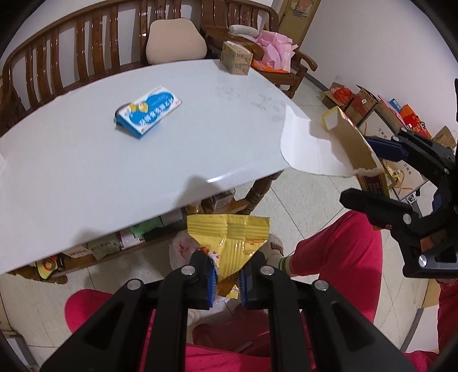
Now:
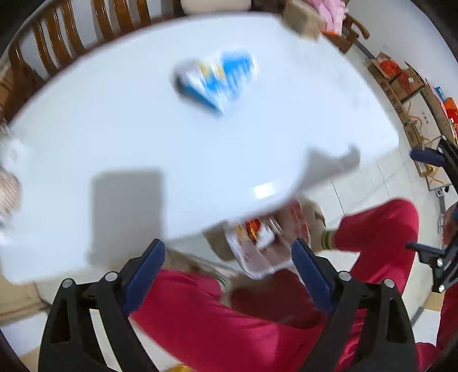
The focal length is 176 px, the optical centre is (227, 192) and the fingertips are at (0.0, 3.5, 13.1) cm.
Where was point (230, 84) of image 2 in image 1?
[152, 116]
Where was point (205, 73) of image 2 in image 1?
[133, 109]
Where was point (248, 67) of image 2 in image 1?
[169, 102]
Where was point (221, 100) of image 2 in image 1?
[144, 127]
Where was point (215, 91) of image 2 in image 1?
[139, 122]
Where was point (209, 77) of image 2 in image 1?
[136, 112]
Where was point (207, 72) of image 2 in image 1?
[135, 107]
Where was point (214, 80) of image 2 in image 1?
[139, 113]
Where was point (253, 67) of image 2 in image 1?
[175, 101]
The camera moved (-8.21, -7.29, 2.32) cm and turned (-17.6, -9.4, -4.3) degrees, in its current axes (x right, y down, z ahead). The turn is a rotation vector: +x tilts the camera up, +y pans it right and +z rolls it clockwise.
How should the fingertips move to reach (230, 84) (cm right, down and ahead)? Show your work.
In image 1: (152, 116)
Lens distortion: too large to triangulate
Depth ≈ 20.3 cm
Right of the camera ≈ 0.3 cm
Down from the camera ≈ -14.3 cm
Offset = (right, down, depth) - fingertips = (0.3, -14.3, 20.3) - (0.0, 3.5, 13.1) = (0.3, -17.8, 7.2) cm
Between the fingers? no
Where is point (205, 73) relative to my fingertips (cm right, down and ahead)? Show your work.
In image 1: (133, 109)
Lens distortion: too large to triangulate
Depth ≈ 19.0 cm
Right of the camera ≈ -2.9 cm
Down from the camera ≈ -15.5 cm
Offset = (right, down, depth) - fingertips = (-2.9, -15.5, 19.0) - (0.0, 3.5, 13.1) = (-2.9, -19.0, 5.9) cm
Between the fingers? no
